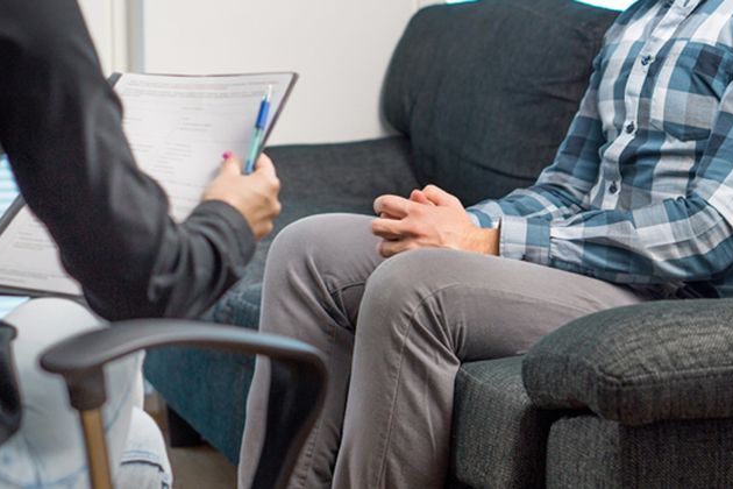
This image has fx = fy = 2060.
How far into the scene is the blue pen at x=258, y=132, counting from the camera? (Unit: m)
Around 2.90 metres.
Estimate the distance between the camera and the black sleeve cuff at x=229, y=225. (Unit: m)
Estimated at 2.74 metres.
